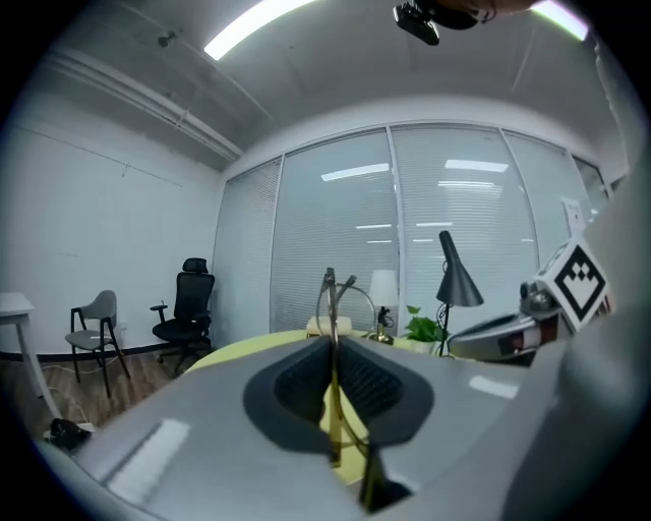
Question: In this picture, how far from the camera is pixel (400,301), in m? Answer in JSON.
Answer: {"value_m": 0.919}

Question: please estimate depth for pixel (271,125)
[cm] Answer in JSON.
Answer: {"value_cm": 172.6}

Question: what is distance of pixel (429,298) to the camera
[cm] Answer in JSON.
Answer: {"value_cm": 86.4}

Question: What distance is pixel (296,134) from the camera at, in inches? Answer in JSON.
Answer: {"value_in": 58.7}

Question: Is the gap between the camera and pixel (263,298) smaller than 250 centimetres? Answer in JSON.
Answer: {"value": true}

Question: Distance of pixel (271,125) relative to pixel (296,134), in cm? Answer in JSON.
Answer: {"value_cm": 70.1}

